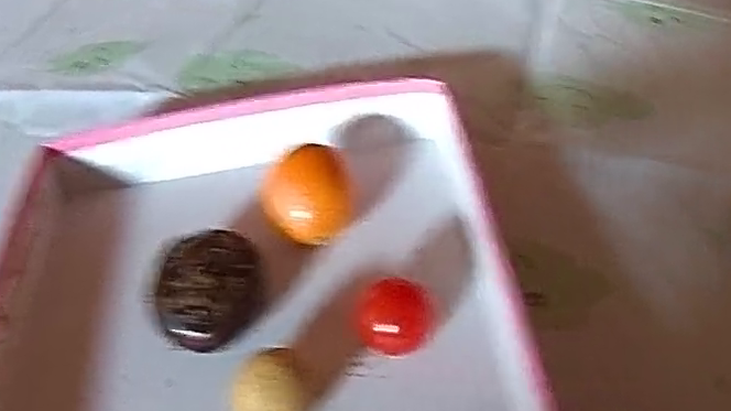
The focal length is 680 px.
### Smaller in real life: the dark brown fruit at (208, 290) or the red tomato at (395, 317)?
red tomato

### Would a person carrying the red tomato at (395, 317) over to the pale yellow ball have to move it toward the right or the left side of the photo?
left

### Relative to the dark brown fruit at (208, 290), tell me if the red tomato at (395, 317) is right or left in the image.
right

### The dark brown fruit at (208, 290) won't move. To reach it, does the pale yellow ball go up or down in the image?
up

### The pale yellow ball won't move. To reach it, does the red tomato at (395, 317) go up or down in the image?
down

